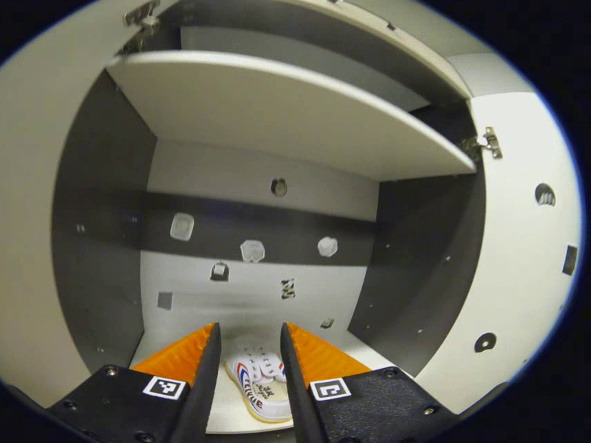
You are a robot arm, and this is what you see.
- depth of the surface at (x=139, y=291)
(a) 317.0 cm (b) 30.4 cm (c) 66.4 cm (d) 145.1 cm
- (b)
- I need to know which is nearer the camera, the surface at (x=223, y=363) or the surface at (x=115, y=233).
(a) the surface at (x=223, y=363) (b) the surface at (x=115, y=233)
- (b)
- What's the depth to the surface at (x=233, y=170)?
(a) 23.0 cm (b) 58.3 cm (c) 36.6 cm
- (c)
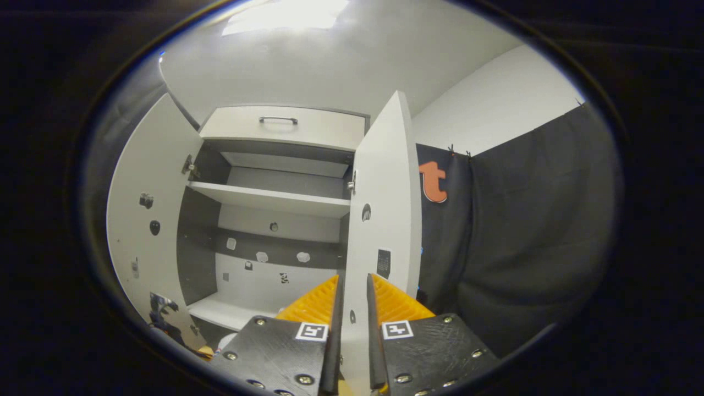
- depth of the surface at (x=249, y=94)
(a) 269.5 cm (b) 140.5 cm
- (b)
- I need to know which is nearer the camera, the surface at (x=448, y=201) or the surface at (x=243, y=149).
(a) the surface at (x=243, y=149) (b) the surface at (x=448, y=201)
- (a)
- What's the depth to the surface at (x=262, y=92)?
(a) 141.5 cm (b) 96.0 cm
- (a)
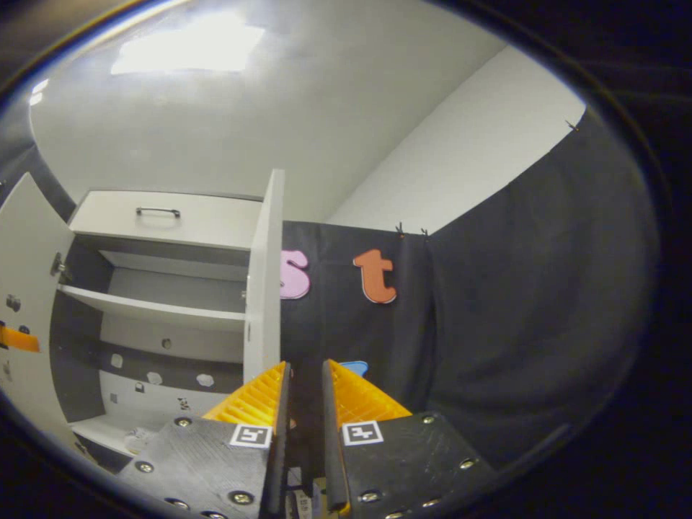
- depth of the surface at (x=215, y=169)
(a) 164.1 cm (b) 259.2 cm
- (a)
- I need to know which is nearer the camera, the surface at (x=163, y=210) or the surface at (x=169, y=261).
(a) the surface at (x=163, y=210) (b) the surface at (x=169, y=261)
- (a)
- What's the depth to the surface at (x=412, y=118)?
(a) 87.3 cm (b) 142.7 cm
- (b)
